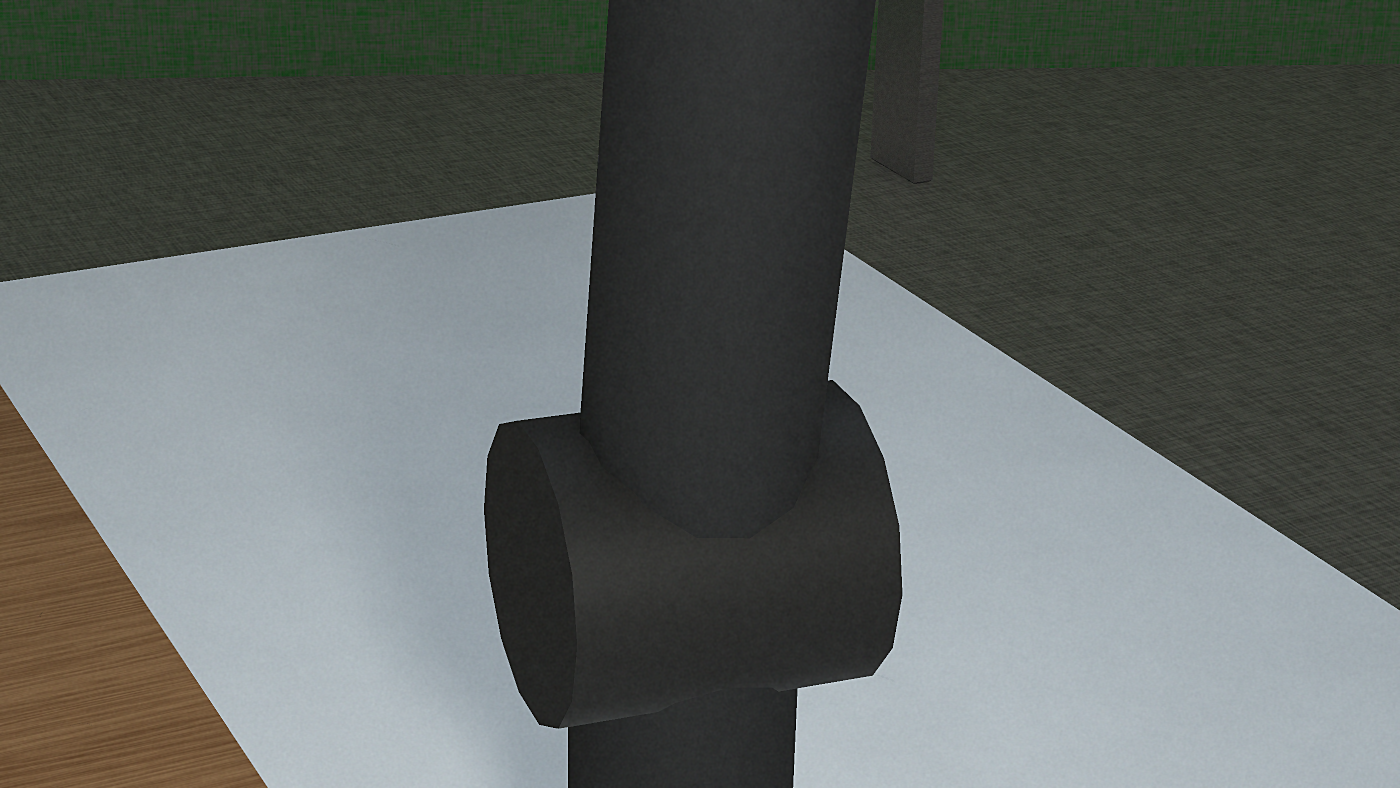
In this picture, how far from the camera is the spot at pixel <841, 482>, in cm? A rough figure will do. 56 centimeters.
Estimate the camera's range to the spot at pixel <845, 621>. Measure in cm. A rough figure will do. 56 centimeters.
Which one is closer to the lens, the spot at pixel <1274, 562> or the spot at pixel <837, 636>, in this image? The spot at pixel <837, 636>.
Does the spot at pixel <652, 276> lie beyond 40 centimeters of the camera? Yes.
Compute the depth of the spot at pixel <989, 224> in camera coordinates. Measure in cm. A rough figure will do. 377 centimeters.
What distance separates the spot at pixel <1133, 389> from the camera, in cm? A rough figure will do. 326 centimeters.
Can you measure the spot at pixel <652, 276> to the spot at pixel <1133, 389>, in cm? A rough figure will do. 279 centimeters.
